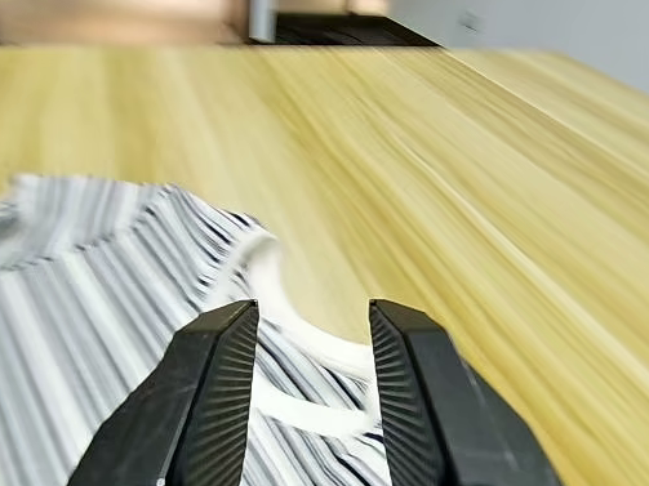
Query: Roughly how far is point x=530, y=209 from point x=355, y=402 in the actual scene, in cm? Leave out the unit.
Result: 28.6
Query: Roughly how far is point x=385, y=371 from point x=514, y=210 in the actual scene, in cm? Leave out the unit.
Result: 34.6
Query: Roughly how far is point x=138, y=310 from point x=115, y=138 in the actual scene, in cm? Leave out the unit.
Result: 22.8
